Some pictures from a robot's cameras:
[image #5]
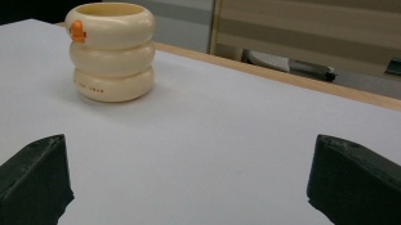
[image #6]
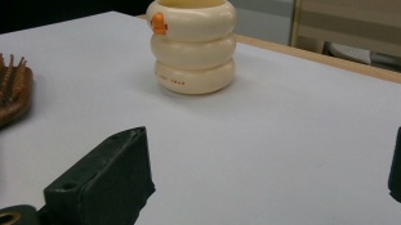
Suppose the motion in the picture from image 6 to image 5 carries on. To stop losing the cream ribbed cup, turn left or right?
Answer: left
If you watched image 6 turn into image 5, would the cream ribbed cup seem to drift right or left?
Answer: left
